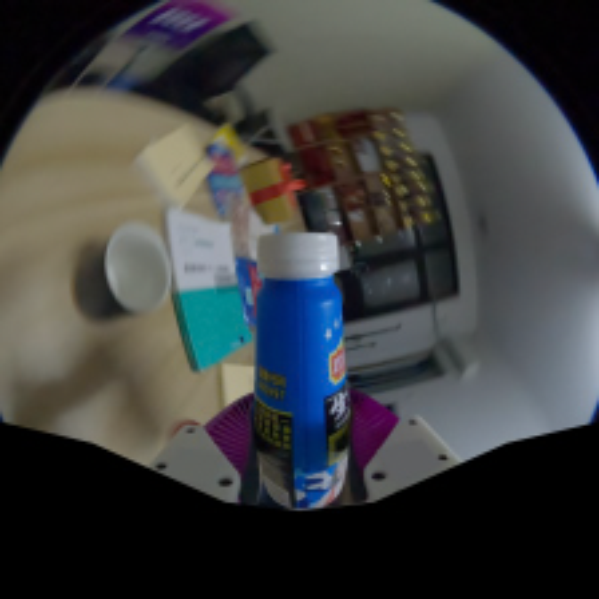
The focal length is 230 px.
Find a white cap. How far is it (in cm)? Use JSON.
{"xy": [287, 258], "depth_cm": 8.8}
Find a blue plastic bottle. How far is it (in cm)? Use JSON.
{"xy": [303, 410], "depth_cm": 9.0}
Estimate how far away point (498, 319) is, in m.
2.463
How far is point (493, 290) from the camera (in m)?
2.529
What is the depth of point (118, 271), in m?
0.162
